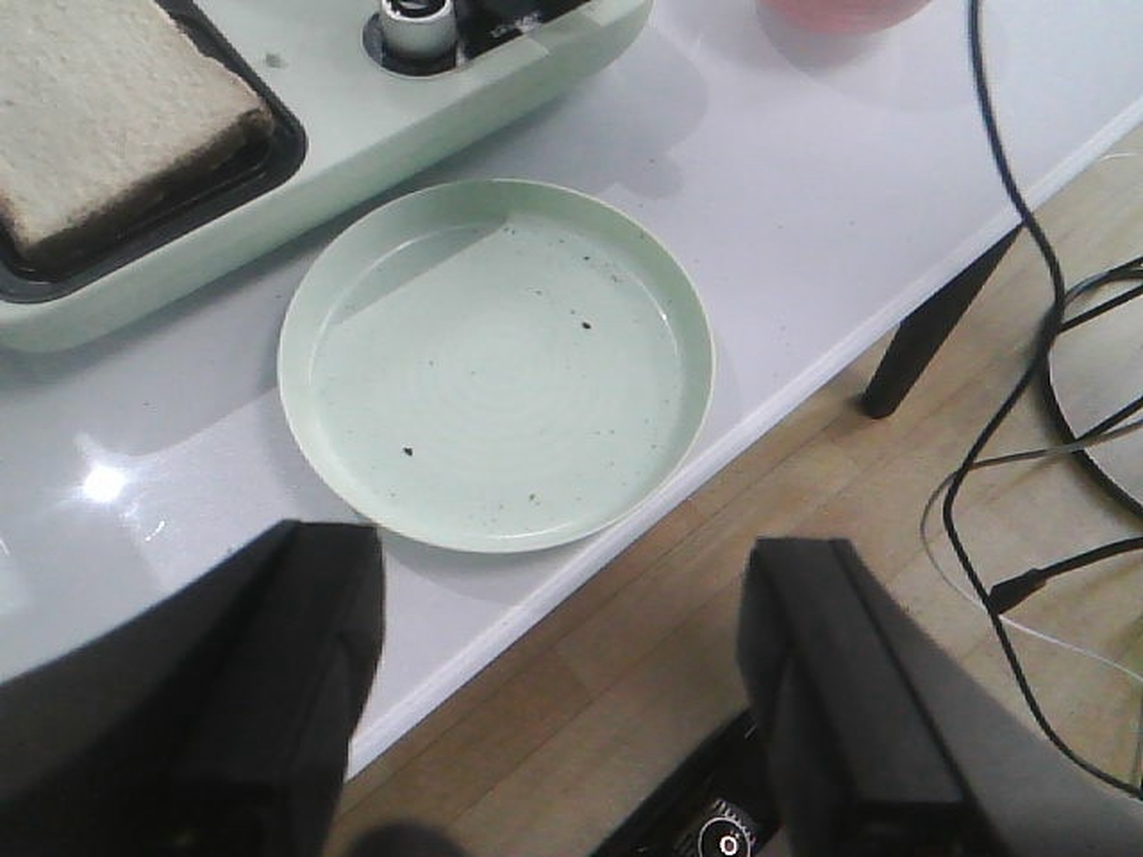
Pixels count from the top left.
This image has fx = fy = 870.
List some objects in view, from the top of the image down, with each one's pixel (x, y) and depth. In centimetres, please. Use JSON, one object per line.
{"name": "light green sandwich maker", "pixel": [367, 95], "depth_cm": 38.7}
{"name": "bread slice", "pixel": [106, 104], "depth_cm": 35.0}
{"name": "pale green plate", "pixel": [483, 365], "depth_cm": 38.8}

